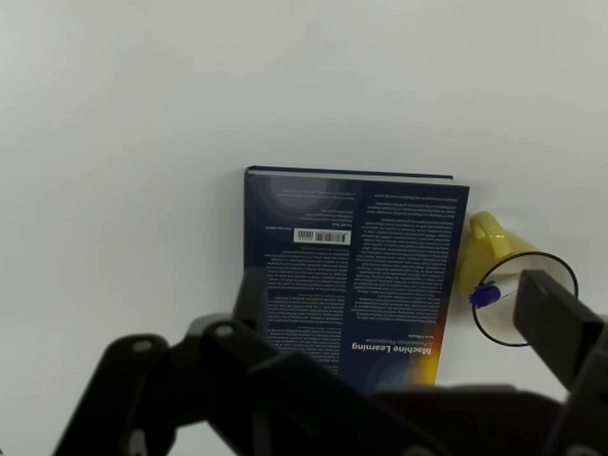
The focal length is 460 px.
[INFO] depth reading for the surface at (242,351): 107 millimetres
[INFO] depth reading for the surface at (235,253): 493 millimetres
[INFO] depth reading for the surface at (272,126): 450 millimetres
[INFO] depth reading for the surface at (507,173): 467 millimetres
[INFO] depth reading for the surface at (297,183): 428 millimetres
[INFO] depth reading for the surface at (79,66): 435 millimetres
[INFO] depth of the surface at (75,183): 469 millimetres
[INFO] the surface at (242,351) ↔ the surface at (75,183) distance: 428 millimetres
